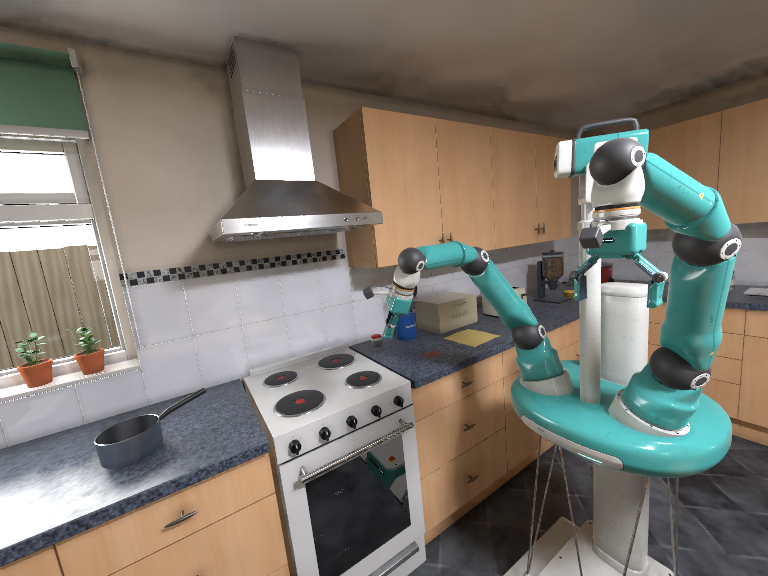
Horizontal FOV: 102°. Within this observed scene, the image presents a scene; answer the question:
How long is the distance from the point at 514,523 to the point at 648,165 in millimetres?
1795

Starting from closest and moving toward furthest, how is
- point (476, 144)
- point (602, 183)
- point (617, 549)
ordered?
point (602, 183), point (617, 549), point (476, 144)

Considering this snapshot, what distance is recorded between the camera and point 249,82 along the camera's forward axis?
1203 mm

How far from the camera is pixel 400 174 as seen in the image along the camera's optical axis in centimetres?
150.5

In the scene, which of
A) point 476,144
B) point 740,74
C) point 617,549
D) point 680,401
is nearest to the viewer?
point 680,401

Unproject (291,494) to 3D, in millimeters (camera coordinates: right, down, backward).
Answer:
(-304, 679, -1020)

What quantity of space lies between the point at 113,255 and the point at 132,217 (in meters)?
0.20

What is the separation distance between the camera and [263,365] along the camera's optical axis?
1.53 metres

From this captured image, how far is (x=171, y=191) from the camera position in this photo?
1.28 metres

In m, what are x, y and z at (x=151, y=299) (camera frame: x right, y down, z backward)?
(-0.951, 0.047, -1.269)

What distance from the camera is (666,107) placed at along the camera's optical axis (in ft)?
7.90

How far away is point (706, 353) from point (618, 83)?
2.04 metres

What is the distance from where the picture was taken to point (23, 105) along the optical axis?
103.7 cm

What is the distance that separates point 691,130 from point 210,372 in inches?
129.01

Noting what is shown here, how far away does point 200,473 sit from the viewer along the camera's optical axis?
0.87 m

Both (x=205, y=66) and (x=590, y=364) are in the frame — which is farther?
(x=205, y=66)

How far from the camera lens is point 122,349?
133.3 centimetres

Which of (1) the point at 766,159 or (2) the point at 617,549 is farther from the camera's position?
(1) the point at 766,159

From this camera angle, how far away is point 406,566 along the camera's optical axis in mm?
1334

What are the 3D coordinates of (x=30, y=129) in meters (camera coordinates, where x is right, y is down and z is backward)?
(-1.189, -0.533, -1.043)

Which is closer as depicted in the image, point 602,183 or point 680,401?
point 602,183

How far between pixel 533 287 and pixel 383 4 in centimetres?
230.7

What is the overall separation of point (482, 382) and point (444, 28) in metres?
1.56
